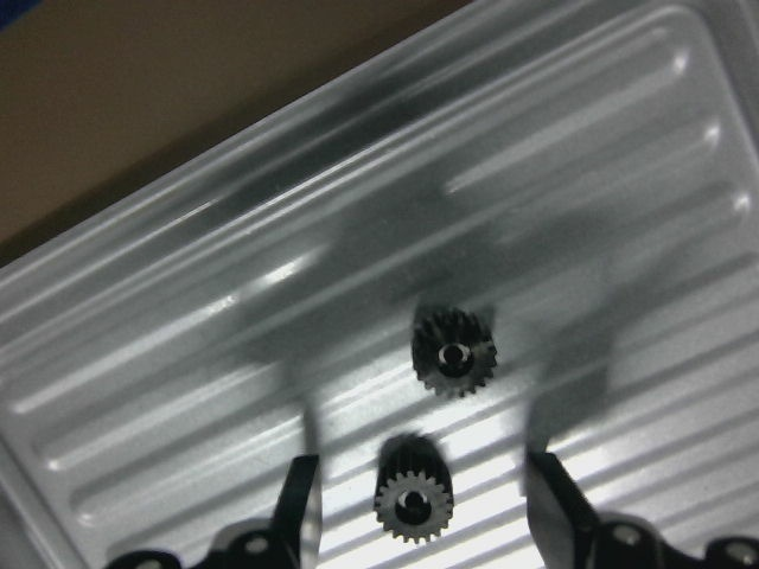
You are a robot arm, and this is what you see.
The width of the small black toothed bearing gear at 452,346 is 2 cm.
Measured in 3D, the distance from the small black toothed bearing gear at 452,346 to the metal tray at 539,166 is 5 cm.
